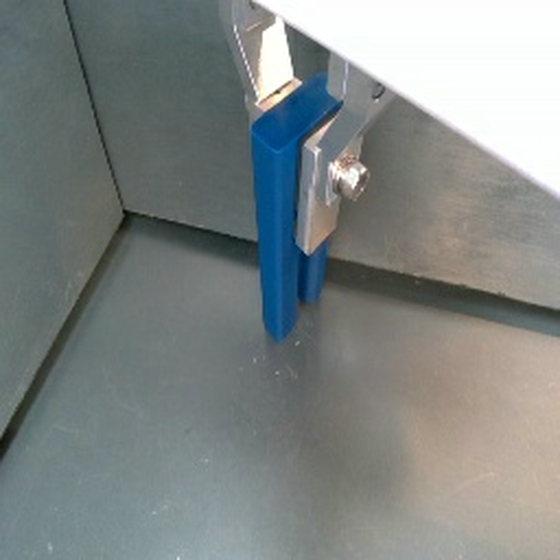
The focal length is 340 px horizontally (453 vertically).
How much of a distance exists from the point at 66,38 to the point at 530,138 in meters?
0.27

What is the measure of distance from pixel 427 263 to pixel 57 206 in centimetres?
21.7

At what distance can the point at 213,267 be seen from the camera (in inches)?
8.62

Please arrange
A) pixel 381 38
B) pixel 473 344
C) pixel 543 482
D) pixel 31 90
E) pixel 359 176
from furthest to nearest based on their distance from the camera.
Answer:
1. pixel 31 90
2. pixel 473 344
3. pixel 543 482
4. pixel 359 176
5. pixel 381 38

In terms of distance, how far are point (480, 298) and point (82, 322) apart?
0.772ft

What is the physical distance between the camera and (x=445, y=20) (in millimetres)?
63

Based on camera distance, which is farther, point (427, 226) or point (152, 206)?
point (152, 206)

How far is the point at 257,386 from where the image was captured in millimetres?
181

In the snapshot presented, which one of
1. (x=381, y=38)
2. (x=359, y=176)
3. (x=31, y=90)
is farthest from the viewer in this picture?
(x=31, y=90)

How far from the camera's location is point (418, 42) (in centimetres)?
6.7

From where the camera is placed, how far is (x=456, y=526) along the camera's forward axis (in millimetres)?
146

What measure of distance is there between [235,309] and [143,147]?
10.3cm

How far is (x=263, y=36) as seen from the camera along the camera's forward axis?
0.400 feet

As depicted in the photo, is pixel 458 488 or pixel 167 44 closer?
pixel 458 488

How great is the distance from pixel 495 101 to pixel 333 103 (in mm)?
73

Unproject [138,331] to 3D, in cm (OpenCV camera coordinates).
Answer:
(-7.9, 2.2, 20.1)

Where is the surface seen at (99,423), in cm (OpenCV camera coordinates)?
(-9.0, 5.5, 17.7)

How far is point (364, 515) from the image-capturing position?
0.493 ft

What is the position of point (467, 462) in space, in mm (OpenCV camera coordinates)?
(90, 63, 157)

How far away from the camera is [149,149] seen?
0.22 m

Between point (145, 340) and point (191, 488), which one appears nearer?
point (191, 488)

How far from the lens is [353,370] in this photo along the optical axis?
7.14 inches

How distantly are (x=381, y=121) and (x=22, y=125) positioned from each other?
0.677ft
